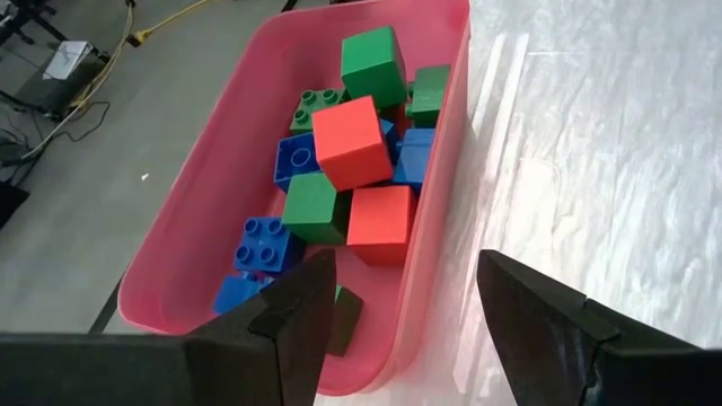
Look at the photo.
> How far does the red bin @ (181, 237) lie from the point of view of this shot (cm)?
18.1
> I want to know how far the point at (668, 27) is from the camera. Report lengths in cm.
20.4
> Depth estimate for the point at (159, 79), please. Report lengths in cm.
210.3
> Any idea how far the red bin @ (181, 237) is from the point at (159, 79) (cm)?
233.8
> What's the distance from my viewpoint to the point at (221, 62) (cm)?
196.2
> How much distance lies between the point at (270, 184) and the point at (668, 27), point to point (cm)?
25.0
> For this image, determine the depth of the point at (270, 184). Report lengths in cm.
23.4
